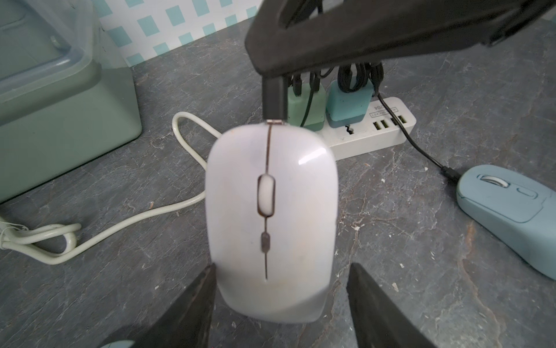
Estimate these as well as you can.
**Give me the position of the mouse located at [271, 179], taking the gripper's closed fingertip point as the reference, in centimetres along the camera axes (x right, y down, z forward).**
(-0.4, -4.7, -2.2)

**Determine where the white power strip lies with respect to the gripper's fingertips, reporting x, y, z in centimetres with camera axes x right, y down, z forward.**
(10.7, -8.6, 12.4)

